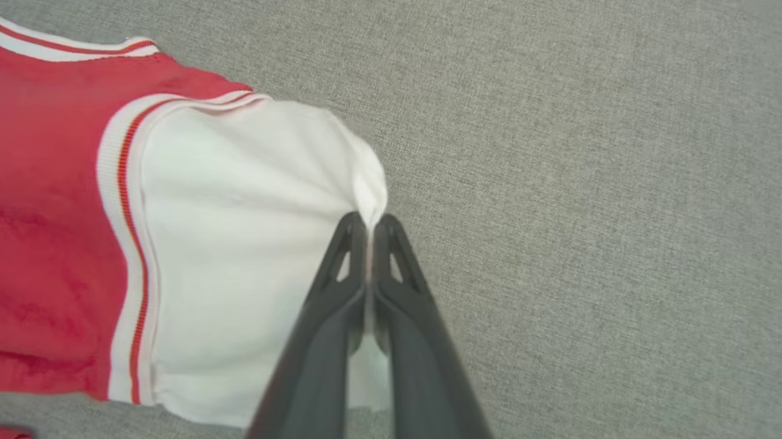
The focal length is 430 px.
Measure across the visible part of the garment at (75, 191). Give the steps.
True span ≈ 16.4 cm
Edge pixels: (48, 392), (95, 45)
Span in pixels = sqrt((95 - 48)^2 + (392 - 45)^2) = 350 px
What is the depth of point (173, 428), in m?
0.180
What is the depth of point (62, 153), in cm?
15.8
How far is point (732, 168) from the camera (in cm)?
21.2
